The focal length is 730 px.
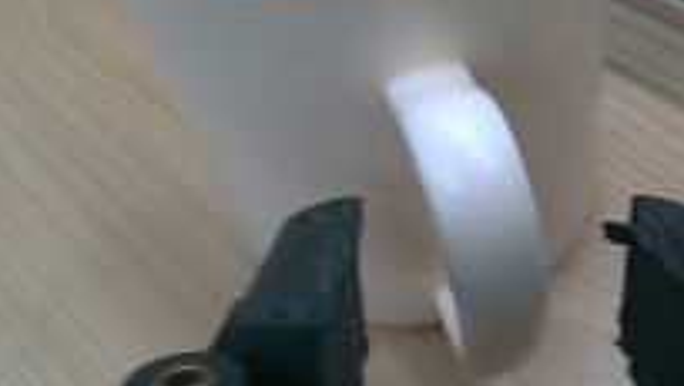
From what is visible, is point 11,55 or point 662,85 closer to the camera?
point 662,85

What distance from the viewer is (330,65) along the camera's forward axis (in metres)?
0.095

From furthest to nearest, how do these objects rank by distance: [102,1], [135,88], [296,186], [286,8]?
[102,1] > [135,88] > [296,186] > [286,8]

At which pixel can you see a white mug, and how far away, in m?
(353,28), 0.091 m

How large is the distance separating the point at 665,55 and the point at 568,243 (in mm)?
68

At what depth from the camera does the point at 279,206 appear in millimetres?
124

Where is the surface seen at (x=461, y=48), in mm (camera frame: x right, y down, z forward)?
(16, -19, 95)

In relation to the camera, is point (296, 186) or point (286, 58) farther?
point (296, 186)

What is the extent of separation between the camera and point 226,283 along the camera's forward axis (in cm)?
17.5

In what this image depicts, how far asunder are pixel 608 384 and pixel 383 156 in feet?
0.231

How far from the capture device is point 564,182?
0.134 m

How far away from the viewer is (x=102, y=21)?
25.1 centimetres

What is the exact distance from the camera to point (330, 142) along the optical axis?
0.344 feet

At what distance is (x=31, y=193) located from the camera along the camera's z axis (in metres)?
0.208

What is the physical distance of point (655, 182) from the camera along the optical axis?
6.45 inches

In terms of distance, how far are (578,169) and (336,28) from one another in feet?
0.216

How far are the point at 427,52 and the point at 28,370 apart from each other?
0.419ft

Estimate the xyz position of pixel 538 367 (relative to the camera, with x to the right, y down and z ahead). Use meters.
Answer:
(0.040, 0.035, 0.143)
